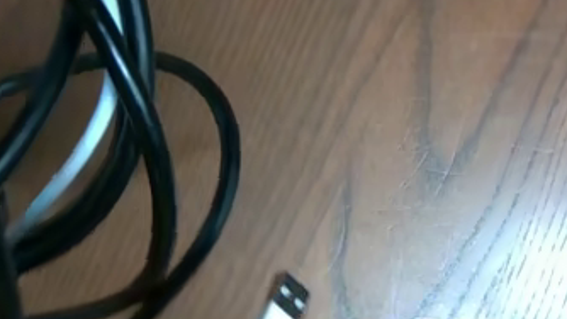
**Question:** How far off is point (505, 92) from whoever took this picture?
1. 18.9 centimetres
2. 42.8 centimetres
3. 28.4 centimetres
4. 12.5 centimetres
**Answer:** 3. 28.4 centimetres

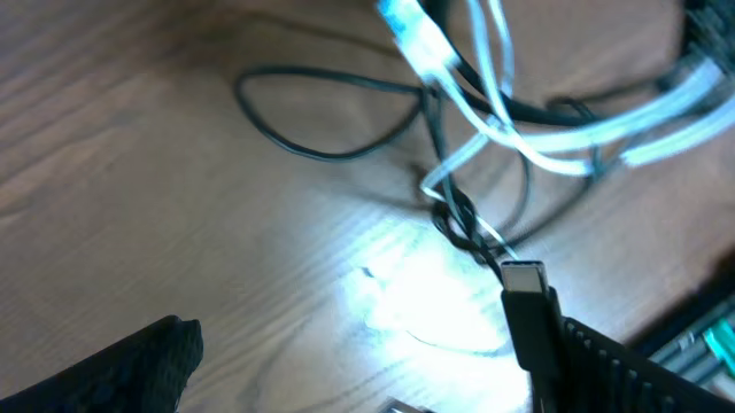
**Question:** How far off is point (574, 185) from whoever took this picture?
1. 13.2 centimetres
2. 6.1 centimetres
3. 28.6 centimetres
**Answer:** 3. 28.6 centimetres

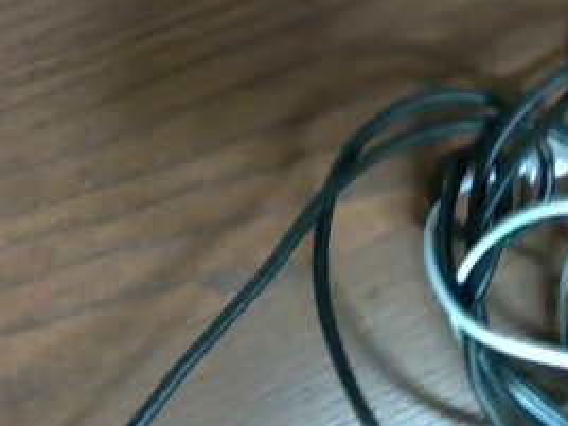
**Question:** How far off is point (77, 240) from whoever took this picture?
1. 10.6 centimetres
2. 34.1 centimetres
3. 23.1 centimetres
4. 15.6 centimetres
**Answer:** 3. 23.1 centimetres

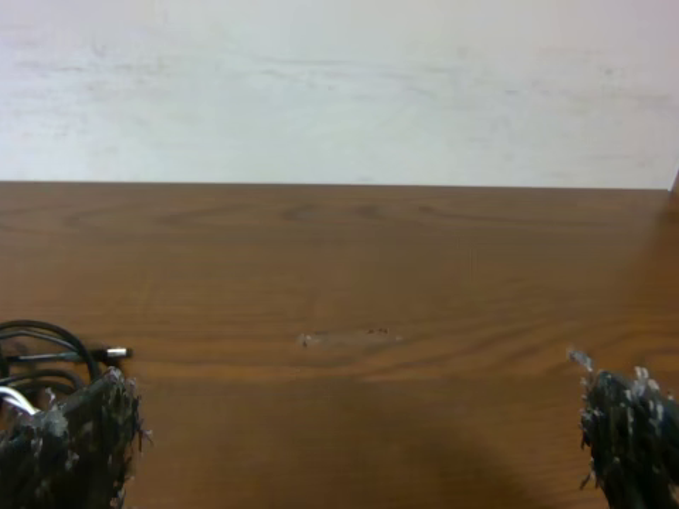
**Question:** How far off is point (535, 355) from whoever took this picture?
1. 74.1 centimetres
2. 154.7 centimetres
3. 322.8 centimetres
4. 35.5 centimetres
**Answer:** 4. 35.5 centimetres

